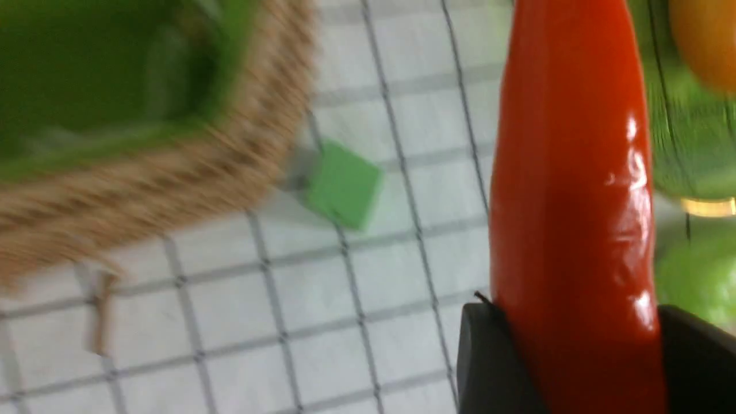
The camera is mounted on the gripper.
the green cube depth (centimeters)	27.4
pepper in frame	yes
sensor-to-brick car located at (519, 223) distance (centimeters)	no brick car visible
